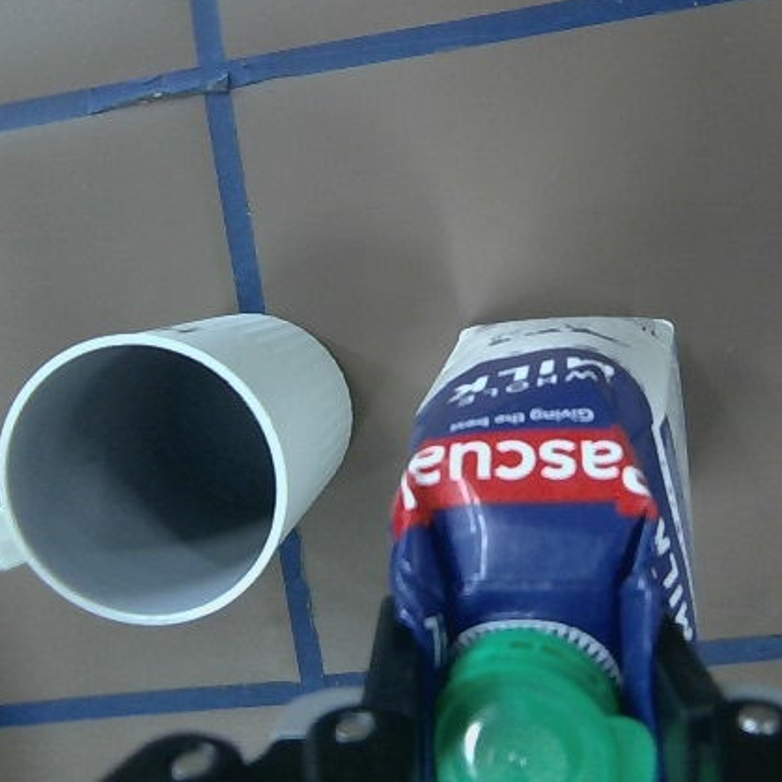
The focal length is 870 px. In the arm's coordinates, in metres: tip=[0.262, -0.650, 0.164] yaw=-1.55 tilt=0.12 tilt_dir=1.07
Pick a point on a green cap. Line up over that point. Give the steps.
Green cap: at (527, 712)
Where the gripper would land: (523, 649)
Error right in the image ≈ 0.001 m
Error up in the image ≈ 0.004 m
Image right, in the arm's axes = (cos(yaw), sin(yaw)) = (cos(-1.55), sin(-1.55)) = (0.021, -1.000)
Image up, in the arm's axes = (-sin(yaw), cos(yaw)) = (1.000, 0.021)
Move = error right * image right + error up * image up = 0.001 * (0.021, -1.000) + 0.004 * (1.000, 0.021) = (0.004, -0.001) m
Goal = tip + move = (0.262, -0.650) + (0.004, -0.001) = (0.266, -0.651) m
Length of the move = sqrt(0.004^2 + (-0.001)^2) = 0.004 m
Lined up to begin with (within 0.02 m)? 0.004 < 0.02, so yes
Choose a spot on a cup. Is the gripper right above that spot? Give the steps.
Cup: at (163, 456)
Where the gripper would land: (523, 649)
Error right in the image ≈ -0.140 m
Error up in the image ≈ 0.009 m
Image right, in the arm's axes = (cos(yaw), sin(yaw)) = (cos(-1.55), sin(-1.55)) = (0.021, -1.000)
Image up, in the arm's axes = (-sin(yaw), cos(yaw)) = (1.000, 0.021)
Move = error right * image right + error up * image up = -0.140 * (0.021, -1.000) + 0.009 * (1.000, 0.021) = (0.006, 0.140) m
Goal = tip + move = (0.262, -0.650) + (0.006, 0.140) = (0.268, -0.510) m
Length of the move = sqrt(0.006^2 + 0.140^2) = 0.140 m
Lined up (within 0.02 m)? 0.140 >= 0.02, so no
